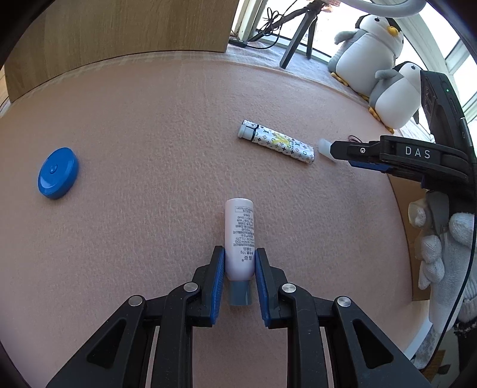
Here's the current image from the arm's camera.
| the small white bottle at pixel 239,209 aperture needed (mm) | 19 |
